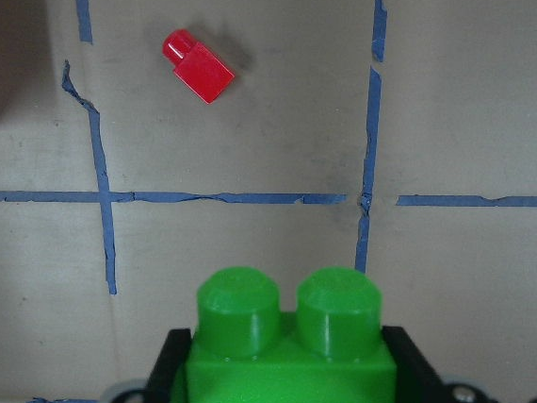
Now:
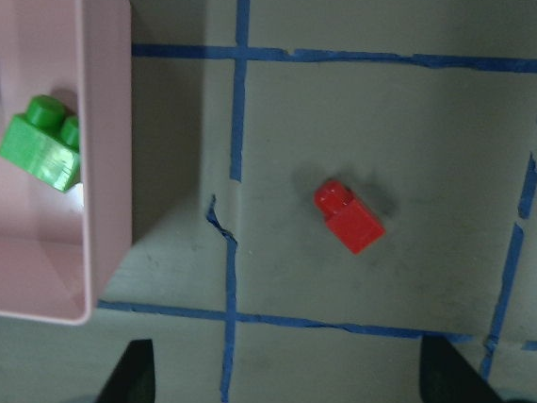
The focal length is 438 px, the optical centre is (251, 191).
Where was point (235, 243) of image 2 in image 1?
[97, 113]
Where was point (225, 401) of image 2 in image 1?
[114, 292]
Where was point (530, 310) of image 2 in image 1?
[399, 161]
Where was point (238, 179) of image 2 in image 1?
[89, 41]
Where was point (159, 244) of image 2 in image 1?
[20, 122]
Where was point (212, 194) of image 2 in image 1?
[65, 60]
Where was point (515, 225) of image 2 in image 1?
[371, 69]
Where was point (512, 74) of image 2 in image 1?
out of view
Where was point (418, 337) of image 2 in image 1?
[294, 201]
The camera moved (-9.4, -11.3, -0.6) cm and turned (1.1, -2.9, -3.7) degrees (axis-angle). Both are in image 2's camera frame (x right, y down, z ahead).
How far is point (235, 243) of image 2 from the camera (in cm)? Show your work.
In image 1: (97, 113)
Lens distortion: small
Corrected for the turn = (97, 113) rotated by (-1.1, 2.9, 3.7) degrees = (127, 114)
Shift in y = 114 − 243 = -129 px
Pixels from centre = 114 − 191 = -77 px
Depth = (focal length × move down − pixels from centre × move ahead) ÷ shift = (438 × (-11.3) − (-77) × (-0.6)) ÷ (-129) = (-4949.4 − 46.2) ÷ (-129) = -4995.6 ÷ (-129) = 38.7 cm
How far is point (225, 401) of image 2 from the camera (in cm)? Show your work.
In image 1: (114, 292)
Lens distortion: small
Corrected for the turn = (114, 292) rotated by (-1.1, 2.9, 3.7) degrees = (131, 291)
Shift in y = 291 − 401 = -110 px
Pixels from centre = 291 − 191 = 100 px
Depth = (focal length × move down − pixels from centre × move ahead) ÷ shift = (438 × (-11.3) − 100 × (-0.6)) ÷ (-110) = (-4949.4 − (-60)) ÷ (-110) = -4889.4 ÷ (-110) = 44.4 cm
